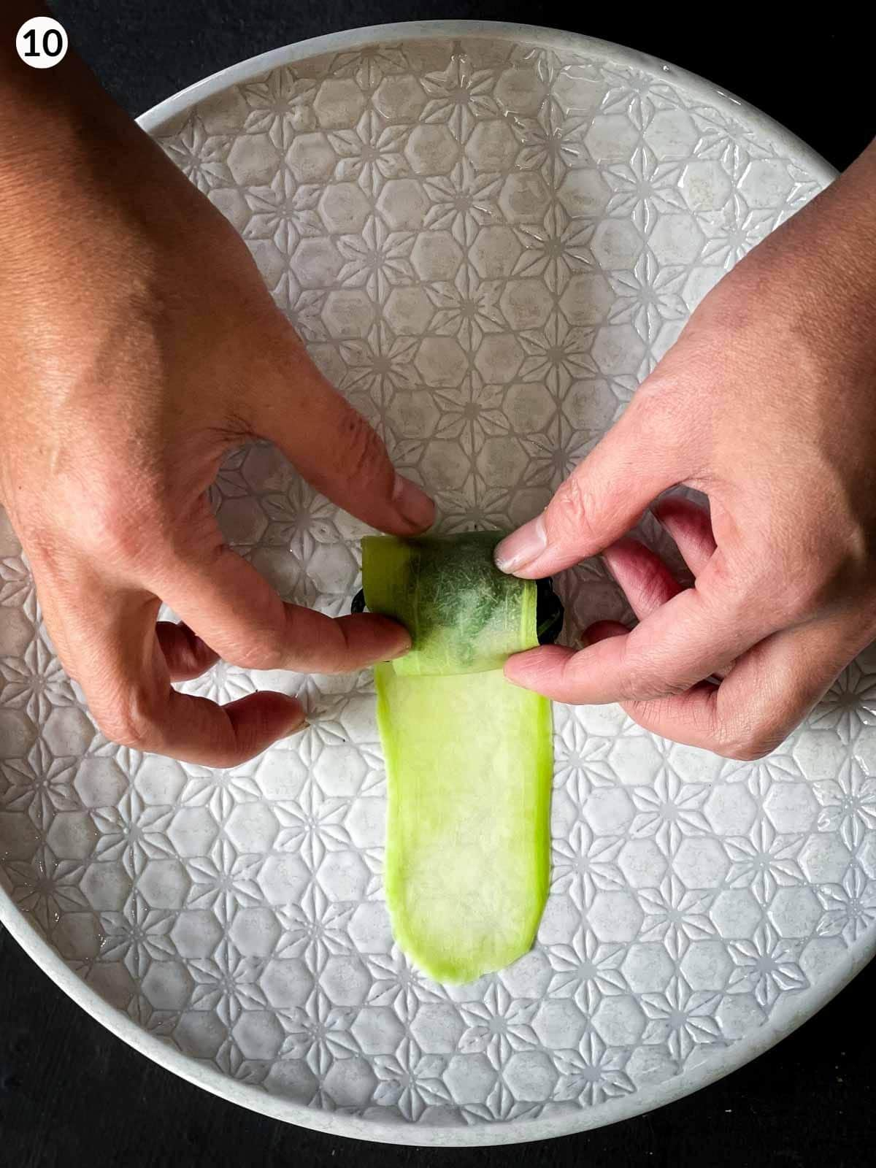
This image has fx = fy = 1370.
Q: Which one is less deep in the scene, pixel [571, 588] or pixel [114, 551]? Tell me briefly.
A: Going with pixel [114, 551].
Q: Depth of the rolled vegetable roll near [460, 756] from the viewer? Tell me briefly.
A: It's 38.8cm away.
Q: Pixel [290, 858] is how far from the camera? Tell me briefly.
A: I'd say 38.6cm.
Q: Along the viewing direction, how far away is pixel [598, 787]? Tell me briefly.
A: Pixel [598, 787] sits about 38.6cm away.
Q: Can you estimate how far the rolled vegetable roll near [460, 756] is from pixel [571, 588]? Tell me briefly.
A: approx 5.7cm
